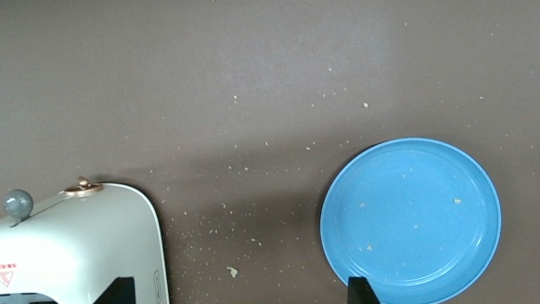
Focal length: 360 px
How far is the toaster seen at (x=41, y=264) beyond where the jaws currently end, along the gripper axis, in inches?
4 inches from the fingertips.
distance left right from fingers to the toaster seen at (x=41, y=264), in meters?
Approximately 0.16 meters to the left.
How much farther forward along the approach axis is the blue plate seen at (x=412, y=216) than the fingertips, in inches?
About 10 inches.
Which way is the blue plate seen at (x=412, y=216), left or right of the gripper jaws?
Pretty sure it's right.
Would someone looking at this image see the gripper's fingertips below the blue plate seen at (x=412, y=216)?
Yes.
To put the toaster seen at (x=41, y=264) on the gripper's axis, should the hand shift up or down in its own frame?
It's down.
